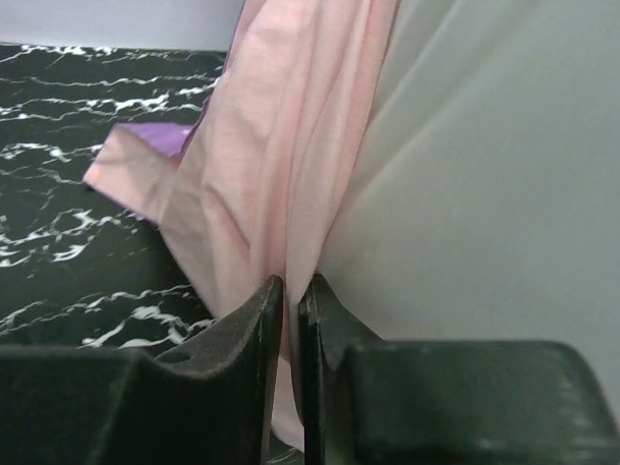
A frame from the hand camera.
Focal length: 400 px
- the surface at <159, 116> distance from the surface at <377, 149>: 16 inches
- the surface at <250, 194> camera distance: 7 inches
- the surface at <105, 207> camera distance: 16 inches
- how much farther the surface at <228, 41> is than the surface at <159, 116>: 4 inches
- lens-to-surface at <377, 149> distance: 5 inches
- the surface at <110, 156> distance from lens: 16 inches
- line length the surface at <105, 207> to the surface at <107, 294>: 4 inches
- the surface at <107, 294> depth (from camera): 14 inches
